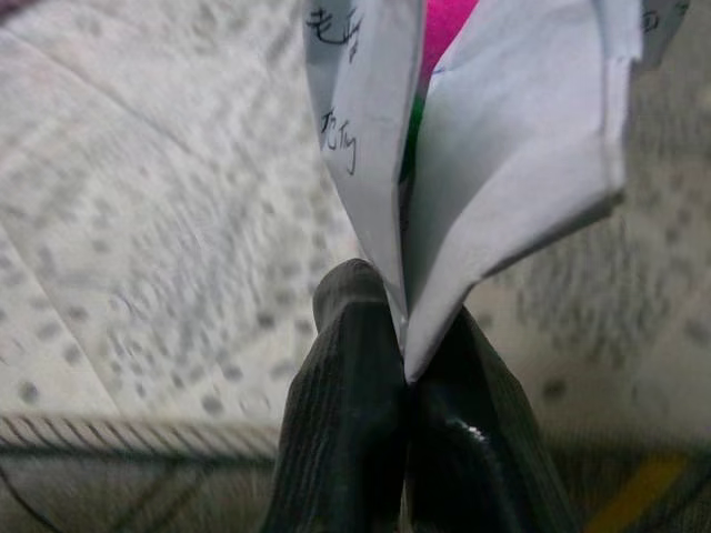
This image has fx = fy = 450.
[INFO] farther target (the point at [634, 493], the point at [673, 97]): point at [673, 97]
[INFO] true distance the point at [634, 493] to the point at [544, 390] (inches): 1.5
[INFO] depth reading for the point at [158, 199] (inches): 9.2
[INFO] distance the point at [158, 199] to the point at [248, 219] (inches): 2.1
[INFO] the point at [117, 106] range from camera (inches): 12.7
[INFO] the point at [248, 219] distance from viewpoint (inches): 8.6
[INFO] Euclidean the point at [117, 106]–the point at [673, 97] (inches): 14.9
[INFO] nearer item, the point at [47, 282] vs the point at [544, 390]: point at [544, 390]
